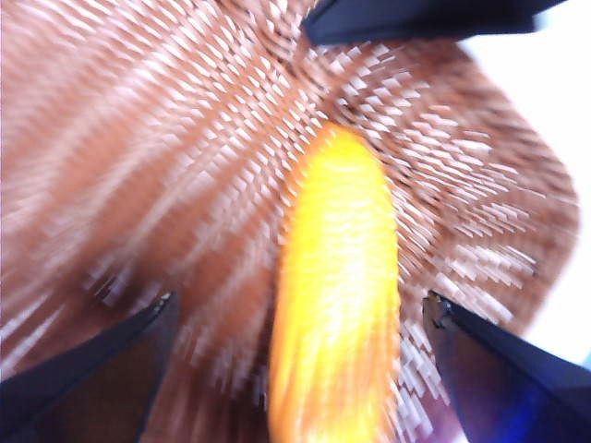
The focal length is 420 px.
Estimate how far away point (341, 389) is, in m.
0.12
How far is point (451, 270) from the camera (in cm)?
18.5
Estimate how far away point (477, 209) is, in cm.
18.8
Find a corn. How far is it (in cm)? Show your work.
Position in the image: (337, 305)
Edge pixels: (278, 282), (397, 286)
Span in the image = sqrt((397 - 278)^2 + (286 - 282)^2) = 119 px
Physical span ≈ 3.9 cm
Depth = focal length * physical span / span in the image = 420 * 3.9 / 119 = 13.8 cm
